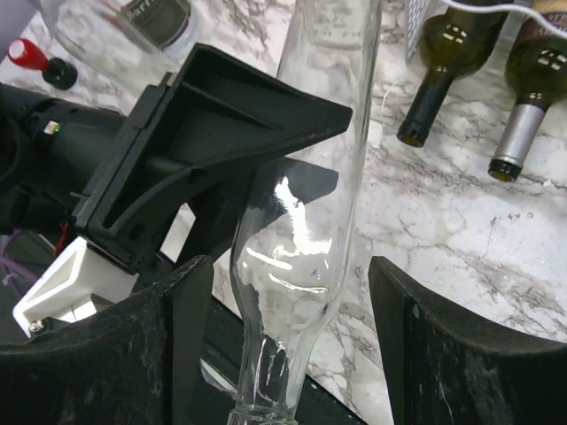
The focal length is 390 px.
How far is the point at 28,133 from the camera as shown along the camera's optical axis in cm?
20.2

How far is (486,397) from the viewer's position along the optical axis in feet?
0.179

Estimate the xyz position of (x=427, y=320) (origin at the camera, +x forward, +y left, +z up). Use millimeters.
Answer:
(82, -32, -24)

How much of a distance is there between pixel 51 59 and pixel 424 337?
24.85 inches

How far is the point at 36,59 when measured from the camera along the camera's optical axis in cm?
52.2

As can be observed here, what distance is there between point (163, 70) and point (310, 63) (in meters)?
0.360

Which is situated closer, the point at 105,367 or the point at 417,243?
the point at 105,367

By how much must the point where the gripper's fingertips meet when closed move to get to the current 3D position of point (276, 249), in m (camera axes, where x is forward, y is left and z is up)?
(0.024, 0.006, 0.003)

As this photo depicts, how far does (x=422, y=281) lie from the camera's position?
0.396 metres

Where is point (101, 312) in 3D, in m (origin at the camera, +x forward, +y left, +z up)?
(0.091, 0.042, -0.023)

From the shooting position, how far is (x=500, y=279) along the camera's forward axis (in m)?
0.375

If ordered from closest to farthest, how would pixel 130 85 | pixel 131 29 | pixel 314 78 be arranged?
pixel 314 78
pixel 131 29
pixel 130 85

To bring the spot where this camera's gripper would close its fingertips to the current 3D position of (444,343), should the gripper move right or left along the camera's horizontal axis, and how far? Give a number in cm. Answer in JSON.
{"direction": "right", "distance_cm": 2.6}

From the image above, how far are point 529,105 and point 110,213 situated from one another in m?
0.363

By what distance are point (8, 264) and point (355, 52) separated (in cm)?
54.7

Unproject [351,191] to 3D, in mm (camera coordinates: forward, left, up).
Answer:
(191, -34, 10)

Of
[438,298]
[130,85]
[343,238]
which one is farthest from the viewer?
[130,85]

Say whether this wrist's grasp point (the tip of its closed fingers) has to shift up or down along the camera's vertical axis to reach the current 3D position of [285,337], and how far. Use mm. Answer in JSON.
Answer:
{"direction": "down", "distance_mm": 37}

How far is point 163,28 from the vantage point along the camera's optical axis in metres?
0.458

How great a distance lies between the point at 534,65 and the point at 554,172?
4.38 inches

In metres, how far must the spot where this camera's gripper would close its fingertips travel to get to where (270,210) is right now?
0.038

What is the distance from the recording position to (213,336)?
44.9 centimetres

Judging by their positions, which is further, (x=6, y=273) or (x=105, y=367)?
(x=6, y=273)

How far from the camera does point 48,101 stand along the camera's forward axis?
21.0 cm

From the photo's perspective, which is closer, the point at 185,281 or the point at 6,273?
the point at 185,281

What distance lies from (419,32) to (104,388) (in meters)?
0.448

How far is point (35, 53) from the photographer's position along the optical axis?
1.694ft
